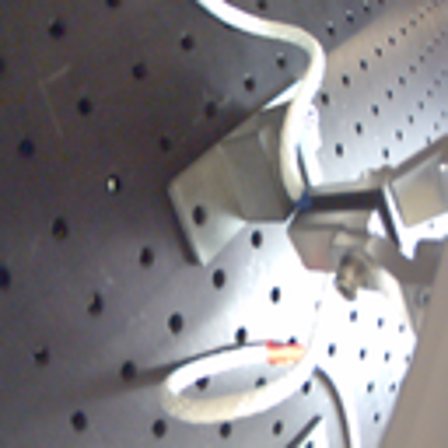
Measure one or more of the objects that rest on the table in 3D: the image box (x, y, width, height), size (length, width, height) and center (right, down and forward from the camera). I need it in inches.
1. metal bracket: [168, 108, 122, 158], [2.0, 1.2, 1.2], [0.3, -0.5, 5.9] in

